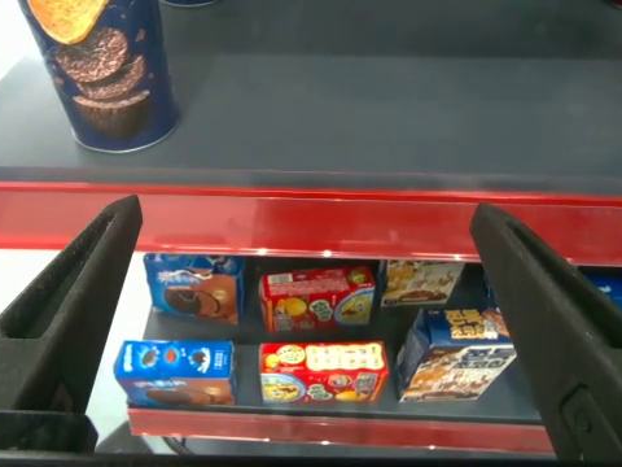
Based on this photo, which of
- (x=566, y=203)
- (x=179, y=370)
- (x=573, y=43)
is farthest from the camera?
(x=179, y=370)

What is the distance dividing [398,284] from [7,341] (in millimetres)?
549

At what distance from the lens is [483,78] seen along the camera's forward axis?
0.306 metres

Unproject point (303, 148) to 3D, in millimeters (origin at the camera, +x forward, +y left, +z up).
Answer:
(242, 5, 48)

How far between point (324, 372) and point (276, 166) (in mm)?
319

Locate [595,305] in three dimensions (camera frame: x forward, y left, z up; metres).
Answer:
(0.094, -0.059, -0.015)

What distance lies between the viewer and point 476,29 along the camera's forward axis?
0.359 meters

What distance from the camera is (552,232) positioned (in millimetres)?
240

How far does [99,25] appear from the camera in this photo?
0.614ft

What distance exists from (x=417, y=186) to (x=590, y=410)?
160 millimetres

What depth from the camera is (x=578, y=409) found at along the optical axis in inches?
3.40

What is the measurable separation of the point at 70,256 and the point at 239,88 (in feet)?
0.697

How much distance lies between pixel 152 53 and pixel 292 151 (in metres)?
0.089

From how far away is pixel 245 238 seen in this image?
23.2cm

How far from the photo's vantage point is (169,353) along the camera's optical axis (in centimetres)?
47.0

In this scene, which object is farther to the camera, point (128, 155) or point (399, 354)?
point (399, 354)

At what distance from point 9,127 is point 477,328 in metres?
0.443

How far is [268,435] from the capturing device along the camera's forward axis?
0.532m

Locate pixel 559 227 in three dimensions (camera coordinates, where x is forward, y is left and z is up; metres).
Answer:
(0.239, -0.132, 0.003)

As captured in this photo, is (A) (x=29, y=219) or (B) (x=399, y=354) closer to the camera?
(A) (x=29, y=219)

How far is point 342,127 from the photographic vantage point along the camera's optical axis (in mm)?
258

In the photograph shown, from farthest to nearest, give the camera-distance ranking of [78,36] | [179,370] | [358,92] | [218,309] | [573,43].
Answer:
[218,309] > [179,370] > [573,43] > [358,92] > [78,36]

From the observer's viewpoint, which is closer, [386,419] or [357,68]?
[357,68]
